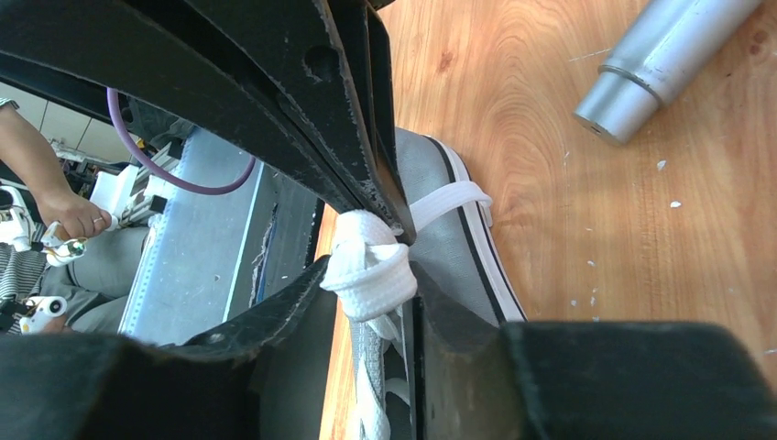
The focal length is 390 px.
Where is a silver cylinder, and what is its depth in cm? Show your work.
Pixel: (681, 29)
Opposite edges: (631, 26), (690, 79)
Apparent span = √((690 − 631)² + (79 − 26)²) = 79 px
Actual span ≈ 3.0 cm
Depth = focal length × actual span ÷ apparent span = 390 × 3.0 ÷ 79 = 14.8 cm
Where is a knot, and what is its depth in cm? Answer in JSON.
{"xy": [370, 279], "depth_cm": 9.3}
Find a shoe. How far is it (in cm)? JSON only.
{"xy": [454, 249], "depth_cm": 17.8}
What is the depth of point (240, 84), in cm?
8.4
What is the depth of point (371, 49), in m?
0.133
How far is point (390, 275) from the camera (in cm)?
9.5
